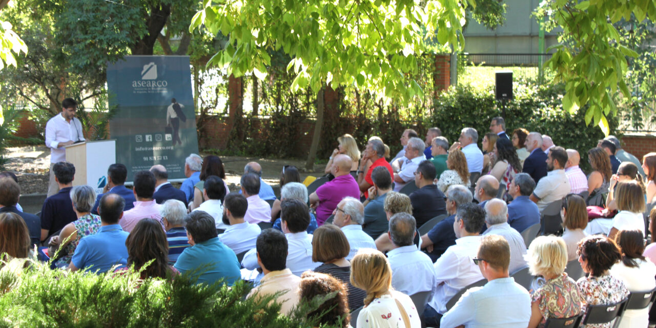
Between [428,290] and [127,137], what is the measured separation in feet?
24.7

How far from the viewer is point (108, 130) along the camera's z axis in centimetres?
1159

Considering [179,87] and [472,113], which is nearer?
[179,87]

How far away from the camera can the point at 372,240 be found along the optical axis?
15.6ft

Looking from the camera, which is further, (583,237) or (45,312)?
(583,237)

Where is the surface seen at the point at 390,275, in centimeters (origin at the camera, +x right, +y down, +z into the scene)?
(34, 61, 321)

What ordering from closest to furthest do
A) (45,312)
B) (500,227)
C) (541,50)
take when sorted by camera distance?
(45,312), (500,227), (541,50)

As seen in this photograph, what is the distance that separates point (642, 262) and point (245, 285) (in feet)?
10.5

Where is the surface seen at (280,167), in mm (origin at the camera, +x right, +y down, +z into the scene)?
(-1268, 89, 15742)

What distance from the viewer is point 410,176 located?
25.3 feet

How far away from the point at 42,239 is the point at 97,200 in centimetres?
75

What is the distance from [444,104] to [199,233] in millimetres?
10146

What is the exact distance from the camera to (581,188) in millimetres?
7148

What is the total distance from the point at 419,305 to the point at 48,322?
2797mm

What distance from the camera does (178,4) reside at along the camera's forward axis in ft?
34.9

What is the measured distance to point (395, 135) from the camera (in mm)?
14836

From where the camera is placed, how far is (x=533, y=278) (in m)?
4.21

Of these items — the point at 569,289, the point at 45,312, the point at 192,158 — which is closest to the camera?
the point at 45,312

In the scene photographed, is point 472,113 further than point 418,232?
Yes

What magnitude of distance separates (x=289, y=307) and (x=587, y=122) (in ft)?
6.90

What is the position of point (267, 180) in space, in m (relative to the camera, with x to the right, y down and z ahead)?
(-1.40, 0.37, 13.58)

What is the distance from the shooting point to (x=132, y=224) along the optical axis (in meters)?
5.18

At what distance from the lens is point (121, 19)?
33.4 ft
